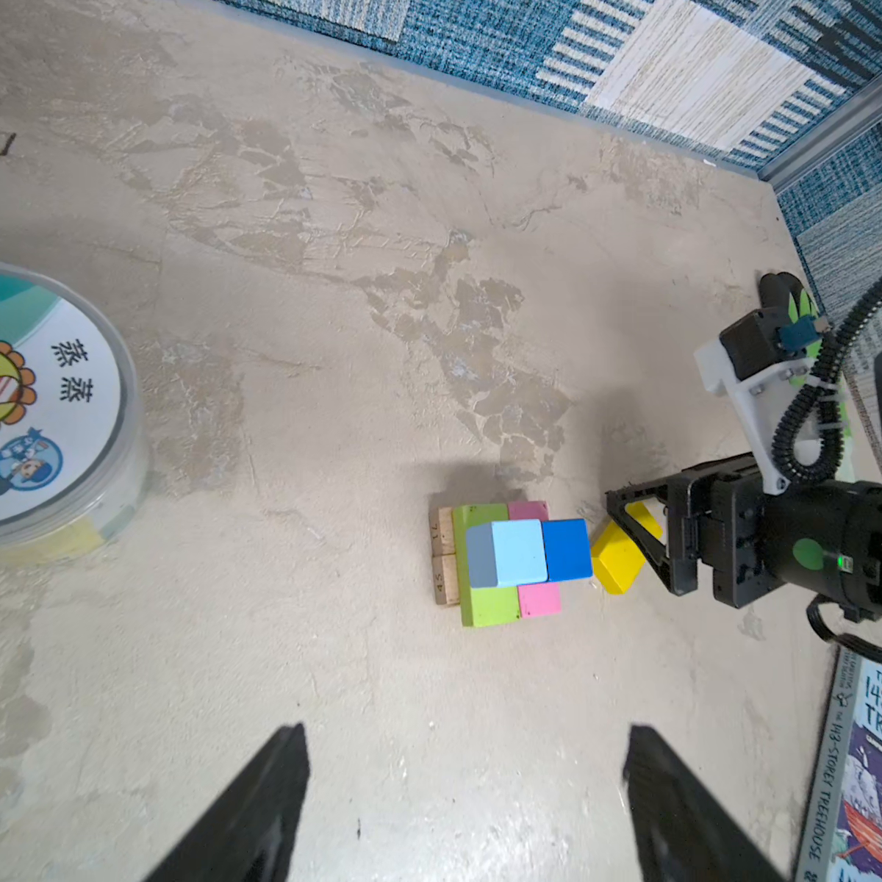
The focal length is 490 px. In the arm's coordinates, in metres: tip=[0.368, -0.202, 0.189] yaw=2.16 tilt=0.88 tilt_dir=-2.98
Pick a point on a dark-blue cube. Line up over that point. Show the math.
Dark-blue cube: pixel (566, 534)
Where the gripper would land: (299, 643)
Offset right in the picture ≈ 0.123 m
Offset up in the picture ≈ 0.049 m
Picture right, in the arm's axes = (cos(yaw), sin(yaw)) = (cos(2.16), sin(2.16)) = (-0.556, 0.831)
Picture up, in the arm's axes = (-sin(yaw), cos(yaw)) = (-0.831, -0.556)
Move = offset right × picture right + offset up × picture up = 0.123 × (-0.556, 0.831) + 0.049 × (-0.831, -0.556) = (-0.109, 0.075) m
Goal = tip + move = (0.368, -0.202) + (-0.109, 0.075) = (0.259, -0.127) m
Length of the move = √((-0.109)² + 0.075²) = 0.132 m
Already lined up (within 0.02 m)? 0.132 ≥ 0.02, so no
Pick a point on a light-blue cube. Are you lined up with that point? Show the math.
Light-blue cube: pixel (503, 546)
Where the gripper would land: (299, 643)
Offset right in the picture ≈ 0.083 m
Offset up in the picture ≈ 0.042 m
Picture right, in the arm's axes = (cos(yaw), sin(yaw)) = (cos(2.16), sin(2.16)) = (-0.556, 0.831)
Picture up, in the arm's axes = (-sin(yaw), cos(yaw)) = (-0.831, -0.556)
Move = offset right × picture right + offset up × picture up = 0.083 × (-0.556, 0.831) + 0.042 × (-0.831, -0.556) = (-0.081, 0.046) m
Goal = tip + move = (0.368, -0.202) + (-0.081, 0.046) = (0.287, -0.156) m
Length of the move = √((-0.081)² + 0.046²) = 0.093 m
Lined up (within 0.02 m)? 0.093 ≥ 0.02, so no
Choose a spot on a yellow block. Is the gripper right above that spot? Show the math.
Yellow block: pixel (620, 561)
Where the gripper would land: (299, 643)
Offset right in the picture ≈ 0.204 m
Offset up in the picture ≈ 0.041 m
Picture right, in the arm's axes = (cos(yaw), sin(yaw)) = (cos(2.16), sin(2.16)) = (-0.556, 0.831)
Picture up, in the arm's axes = (-sin(yaw), cos(yaw)) = (-0.831, -0.556)
Move = offset right × picture right + offset up × picture up = 0.204 × (-0.556, 0.831) + 0.041 × (-0.831, -0.556) = (-0.147, 0.147) m
Goal = tip + move = (0.368, -0.202) + (-0.147, 0.147) = (0.221, -0.055) m
Length of the move = √((-0.147)² + 0.147²) = 0.208 m
Lined up (within 0.02 m)? 0.208 ≥ 0.02, so no
